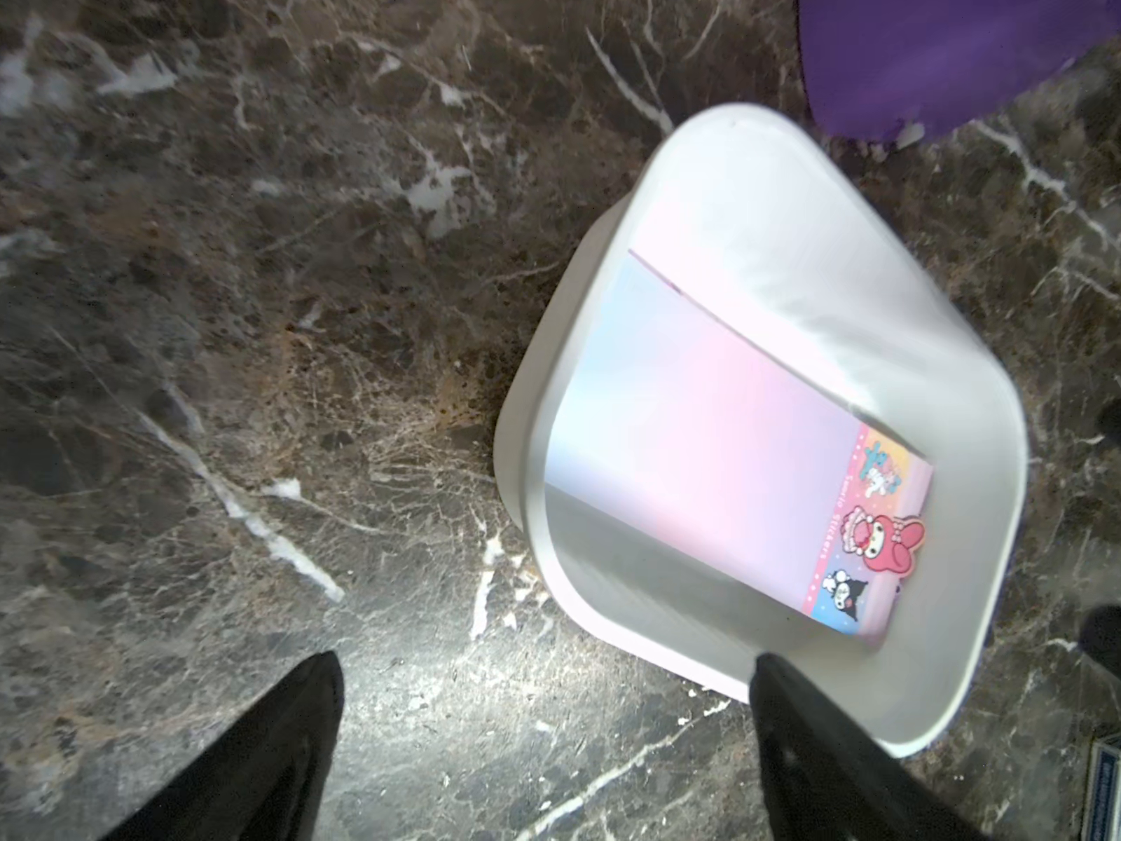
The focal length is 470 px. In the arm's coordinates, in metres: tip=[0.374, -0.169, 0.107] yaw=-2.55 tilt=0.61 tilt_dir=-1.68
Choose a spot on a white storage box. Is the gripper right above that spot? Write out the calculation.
White storage box: at (743, 212)
Going straight down, the gripper lands at: (433, 544)
Gap right in the image ≈ 0.109 m
Gap up in the image ≈ 0.119 m
Image right, in the arm's axes = (cos(yaw), sin(yaw)) = (cos(-2.55), sin(-2.55)) = (-0.830, -0.558)
Image up, in the arm's axes = (-sin(yaw), cos(yaw)) = (0.558, -0.830)
Move = gap right × image right + gap up × image up = 0.109 × (-0.830, -0.558) + 0.119 × (0.558, -0.830) = (-0.024, -0.160) m
Goal = tip + move = (0.374, -0.169) + (-0.024, -0.160) = (0.350, -0.329) m
Length of the move = √((-0.024)² + (-0.160)²) = 0.162 m
Lined up (within 0.02 m)? 0.162 ≥ 0.02, so no
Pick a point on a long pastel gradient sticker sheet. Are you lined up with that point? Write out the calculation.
Long pastel gradient sticker sheet: at (696, 442)
Going straight down, the gripper lands at: (433, 544)
Gap right in the image ≈ 0.127 m
Gap up in the image ≈ 0.033 m
Image right, in the arm's axes = (cos(yaw), sin(yaw)) = (cos(-2.55), sin(-2.55)) = (-0.830, -0.558)
Image up, in the arm's axes = (-sin(yaw), cos(yaw)) = (0.558, -0.830)
Move = gap right × image right + gap up × image up = 0.127 × (-0.830, -0.558) + 0.033 × (0.558, -0.830) = (-0.087, -0.098) m
Goal = tip + move = (0.374, -0.169) + (-0.087, -0.098) = (0.287, -0.267) m
Length of the move = √((-0.087)² + (-0.098)²) = 0.131 m
Lined up (within 0.02 m)? 0.131 ≥ 0.02, so no
